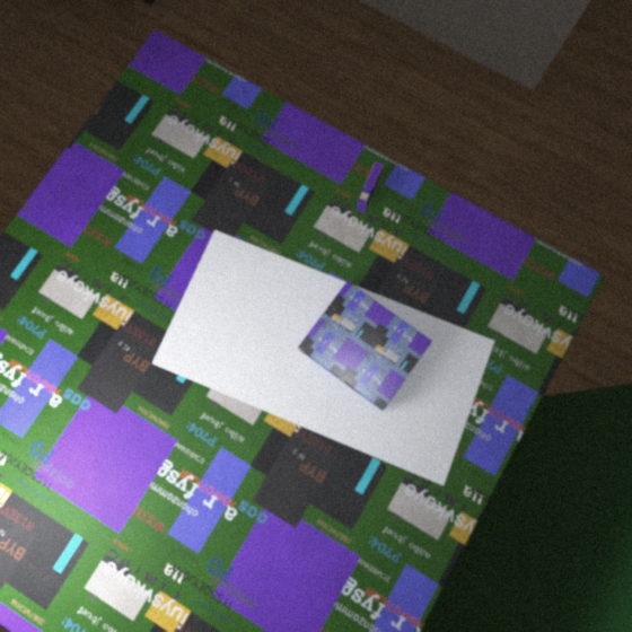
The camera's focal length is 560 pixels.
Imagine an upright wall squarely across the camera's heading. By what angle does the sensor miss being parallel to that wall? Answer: 79°.
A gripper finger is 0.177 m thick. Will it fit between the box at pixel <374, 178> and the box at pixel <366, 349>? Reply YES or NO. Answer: NO.
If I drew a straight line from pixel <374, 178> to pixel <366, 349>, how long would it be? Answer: 0.242 m.
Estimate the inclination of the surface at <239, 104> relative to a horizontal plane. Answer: 0°.
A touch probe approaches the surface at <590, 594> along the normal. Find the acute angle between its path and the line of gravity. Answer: 90°.
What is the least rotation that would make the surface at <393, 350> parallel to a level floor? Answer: 0°.
